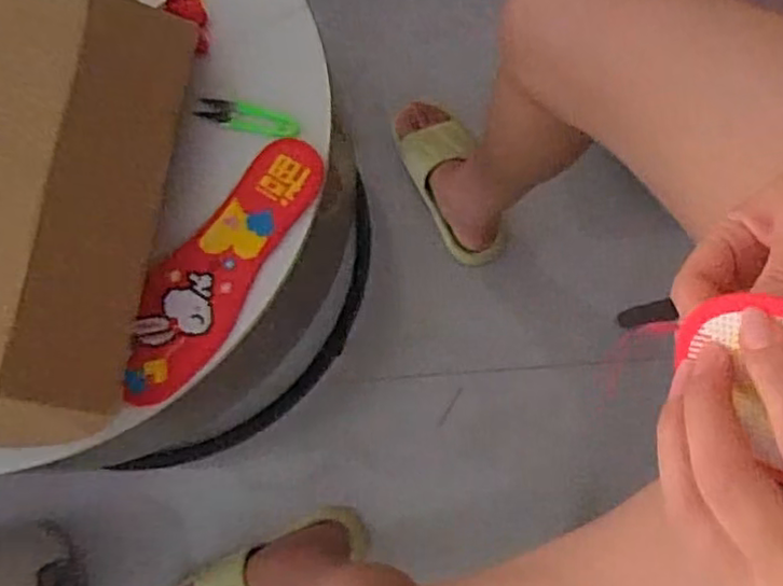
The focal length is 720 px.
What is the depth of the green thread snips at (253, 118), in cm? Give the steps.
Edges: (194, 105), (301, 129)
Real size: about 9.5 cm
Size in pixels = sqrt((301 - 194)^2 + (129 - 105)^2) = 110 px
Depth = focal length * real size / size in pixels = 720 * 9.5 / 110 = 62.2 cm
